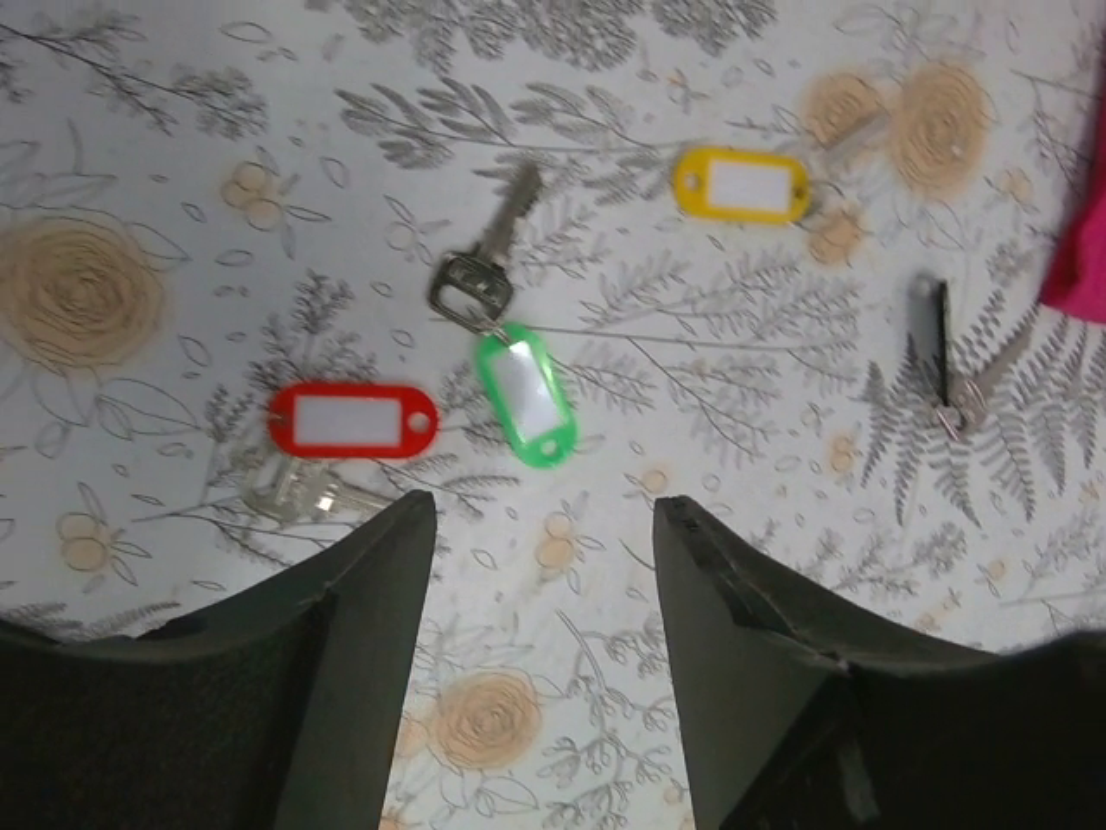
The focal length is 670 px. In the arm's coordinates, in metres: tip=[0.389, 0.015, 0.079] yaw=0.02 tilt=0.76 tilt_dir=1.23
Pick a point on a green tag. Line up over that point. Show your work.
Green tag: at (531, 407)
Spot straight below the gripper: (475, 447)
Error right in the image: about 0.018 m
Error up in the image: about 0.012 m
Image right, in the arm's axes = (cos(yaw), sin(yaw)) = (cos(0.02), sin(0.02)) = (1.000, 0.020)
Image up, in the arm's axes = (-sin(yaw), cos(yaw)) = (-0.020, 1.000)
Move = error right * image right + error up * image up = 0.018 * (1.000, 0.020) + 0.012 * (-0.020, 1.000) = (0.018, 0.012) m
Target = tip + move = (0.389, 0.015) + (0.018, 0.012) = (0.407, 0.027) m
Distance to move = sqrt(0.018^2 + 0.012^2) = 0.022 m
Lined up already (within 0.02 m)? 0.022 >= 0.02, so no
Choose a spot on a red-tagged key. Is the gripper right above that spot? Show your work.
Red-tagged key: at (317, 419)
Spot straight below the gripper: (475, 447)
Error right in the image: about -0.047 m
Error up in the image: about 0.011 m
Image right, in the arm's axes = (cos(yaw), sin(yaw)) = (cos(0.02), sin(0.02)) = (1.000, 0.020)
Image up, in the arm's axes = (-sin(yaw), cos(yaw)) = (-0.020, 1.000)
Move = error right * image right + error up * image up = -0.047 * (1.000, 0.020) + 0.011 * (-0.020, 1.000) = (-0.047, 0.010) m
Target = tip + move = (0.389, 0.015) + (-0.047, 0.010) = (0.342, 0.025) m
Distance to move = sqrt((-0.047)^2 + 0.010^2) = 0.048 m
Lined up (within 0.02 m)? 0.048 >= 0.02, so no
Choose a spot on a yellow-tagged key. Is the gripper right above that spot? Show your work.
Yellow-tagged key: at (731, 185)
Spot straight below the gripper: (475, 447)
Error right in the image: about 0.084 m
Error up in the image: about 0.082 m
Image right, in the arm's axes = (cos(yaw), sin(yaw)) = (cos(0.02), sin(0.02)) = (1.000, 0.020)
Image up, in the arm's axes = (-sin(yaw), cos(yaw)) = (-0.020, 1.000)
Move = error right * image right + error up * image up = 0.084 * (1.000, 0.020) + 0.082 * (-0.020, 1.000) = (0.082, 0.084) m
Target = tip + move = (0.389, 0.015) + (0.082, 0.084) = (0.471, 0.099) m
Distance to move = sqrt(0.082^2 + 0.084^2) = 0.117 m
Lined up (within 0.02 m)? 0.117 >= 0.02, so no
